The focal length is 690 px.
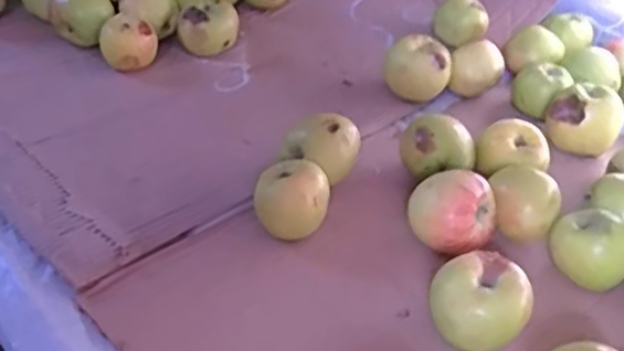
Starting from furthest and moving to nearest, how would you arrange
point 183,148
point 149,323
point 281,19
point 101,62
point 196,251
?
point 281,19 → point 101,62 → point 183,148 → point 196,251 → point 149,323

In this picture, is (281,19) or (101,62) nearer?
(101,62)

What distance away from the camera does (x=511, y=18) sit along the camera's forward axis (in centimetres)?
89.5

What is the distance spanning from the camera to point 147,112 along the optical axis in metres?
0.667

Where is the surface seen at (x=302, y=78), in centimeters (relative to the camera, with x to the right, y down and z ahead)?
(-1.1, -10.7, 76.6)

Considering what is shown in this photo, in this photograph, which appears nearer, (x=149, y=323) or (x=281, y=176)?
(x=149, y=323)

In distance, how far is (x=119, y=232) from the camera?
0.521 meters

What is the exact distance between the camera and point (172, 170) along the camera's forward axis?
59.9 centimetres

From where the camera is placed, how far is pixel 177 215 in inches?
21.72

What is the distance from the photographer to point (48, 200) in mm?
542

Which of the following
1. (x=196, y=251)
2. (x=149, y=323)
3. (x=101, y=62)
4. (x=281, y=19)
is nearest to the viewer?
(x=149, y=323)

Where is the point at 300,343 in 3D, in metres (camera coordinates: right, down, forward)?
(-0.008, 0.122, 0.493)

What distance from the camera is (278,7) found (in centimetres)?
87.3

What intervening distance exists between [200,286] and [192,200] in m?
0.087

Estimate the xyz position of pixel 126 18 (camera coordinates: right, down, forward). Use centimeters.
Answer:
(-19.4, -16.4, 71.9)

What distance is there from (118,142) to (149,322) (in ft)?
0.658

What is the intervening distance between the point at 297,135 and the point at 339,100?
166 mm

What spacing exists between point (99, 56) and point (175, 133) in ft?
0.556

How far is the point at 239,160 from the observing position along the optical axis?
62.4 centimetres

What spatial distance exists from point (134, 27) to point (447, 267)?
1.386 ft

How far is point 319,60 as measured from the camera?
2.601ft

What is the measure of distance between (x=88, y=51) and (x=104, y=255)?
322 millimetres

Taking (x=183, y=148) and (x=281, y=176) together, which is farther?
(x=183, y=148)
